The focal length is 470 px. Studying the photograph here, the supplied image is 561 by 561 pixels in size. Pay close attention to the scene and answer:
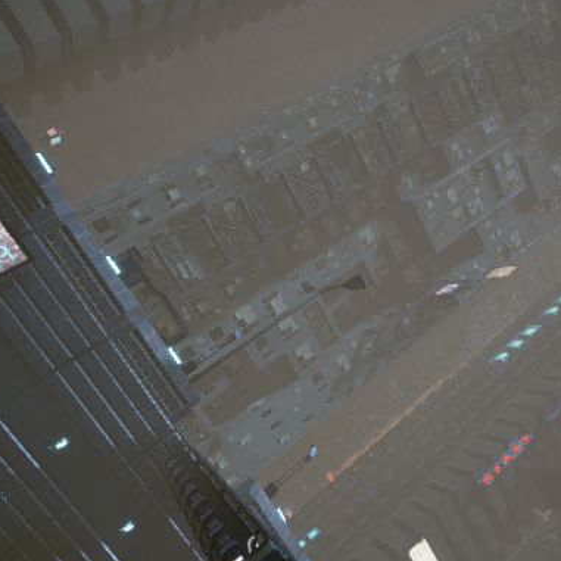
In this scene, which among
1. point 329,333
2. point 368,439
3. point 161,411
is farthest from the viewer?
point 368,439

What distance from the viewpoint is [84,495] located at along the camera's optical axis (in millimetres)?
23218

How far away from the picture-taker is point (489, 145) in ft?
166

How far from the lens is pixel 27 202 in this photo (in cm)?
2376

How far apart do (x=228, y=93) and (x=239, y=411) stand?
172ft

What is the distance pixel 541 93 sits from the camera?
191 feet

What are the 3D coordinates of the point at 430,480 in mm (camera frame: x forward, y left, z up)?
(50207, -17154, -22861)

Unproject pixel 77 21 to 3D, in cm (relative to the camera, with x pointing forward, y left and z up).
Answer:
(3844, 1480, 1872)

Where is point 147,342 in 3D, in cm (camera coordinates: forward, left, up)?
(2519, 695, -343)

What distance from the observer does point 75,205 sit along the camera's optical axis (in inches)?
1583

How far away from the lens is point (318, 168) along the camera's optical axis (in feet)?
141

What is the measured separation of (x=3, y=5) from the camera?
122 ft

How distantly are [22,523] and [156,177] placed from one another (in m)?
29.3

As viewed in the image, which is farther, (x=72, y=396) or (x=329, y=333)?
(x=329, y=333)

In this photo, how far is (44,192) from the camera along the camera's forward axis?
23956 mm

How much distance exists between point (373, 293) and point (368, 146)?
15.9 m

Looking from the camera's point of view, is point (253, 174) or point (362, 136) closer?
point (253, 174)

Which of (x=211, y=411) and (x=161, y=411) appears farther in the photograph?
(x=211, y=411)

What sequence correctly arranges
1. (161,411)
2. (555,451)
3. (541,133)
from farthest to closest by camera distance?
(541,133) → (555,451) → (161,411)

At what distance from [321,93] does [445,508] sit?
146 ft

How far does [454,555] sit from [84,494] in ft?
141

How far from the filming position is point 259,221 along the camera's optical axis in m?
40.3

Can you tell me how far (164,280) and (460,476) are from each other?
123ft
